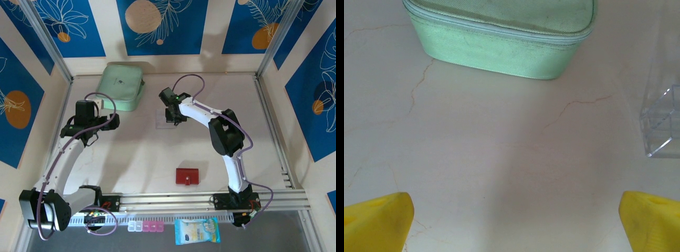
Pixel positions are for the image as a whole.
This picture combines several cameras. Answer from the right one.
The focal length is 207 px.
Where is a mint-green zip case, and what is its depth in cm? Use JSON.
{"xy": [501, 37], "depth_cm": 23.2}
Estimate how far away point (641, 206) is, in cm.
7.9
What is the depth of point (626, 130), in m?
0.301
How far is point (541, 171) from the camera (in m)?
0.271
